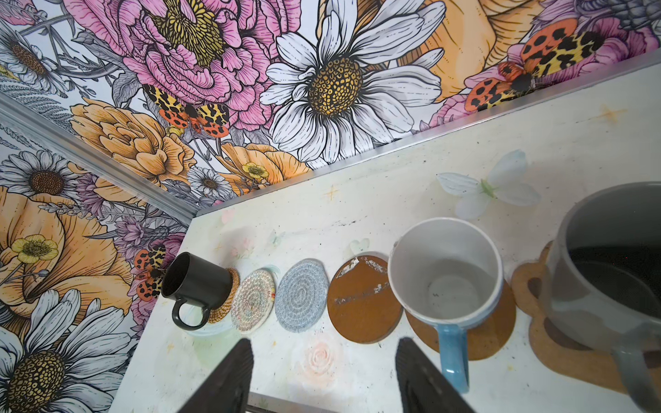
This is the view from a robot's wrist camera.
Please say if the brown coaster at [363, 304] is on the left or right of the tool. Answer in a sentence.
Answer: Horizontally, the brown coaster at [363, 304] is offset from the gripper to the right.
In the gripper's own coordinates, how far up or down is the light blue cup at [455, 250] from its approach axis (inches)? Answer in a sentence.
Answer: The gripper's vertical error to the light blue cup at [455, 250], expressed in its own frame, is 1.6 inches down.
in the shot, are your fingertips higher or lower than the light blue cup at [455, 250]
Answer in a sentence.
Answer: The fingertips are lower in the shot.
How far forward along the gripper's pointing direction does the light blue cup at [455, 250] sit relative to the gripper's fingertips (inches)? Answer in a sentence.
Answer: Moving straight along its axis, the tool tip reaches the level of the light blue cup at [455, 250] after 4.9 inches.
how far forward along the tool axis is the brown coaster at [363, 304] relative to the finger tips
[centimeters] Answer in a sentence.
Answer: The forward distance from the fingertips along the gripper's pointing direction to the brown coaster at [363, 304] is 16.6 centimeters.
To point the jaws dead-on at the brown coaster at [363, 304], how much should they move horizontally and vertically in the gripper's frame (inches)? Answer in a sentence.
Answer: The in-plane displacement from the gripper axis to the brown coaster at [363, 304] amounts to 2.2 inches right and 5.8 inches down.
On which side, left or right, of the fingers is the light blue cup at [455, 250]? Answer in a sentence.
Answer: With respect to the fingers, the light blue cup at [455, 250] is located on the right.
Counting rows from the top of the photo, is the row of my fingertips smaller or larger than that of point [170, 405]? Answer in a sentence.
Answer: The row number is smaller for the fingertips.
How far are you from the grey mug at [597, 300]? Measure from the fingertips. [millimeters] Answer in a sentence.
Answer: The straight-line distance between the gripper tips and the grey mug at [597, 300] is 157 millimeters.
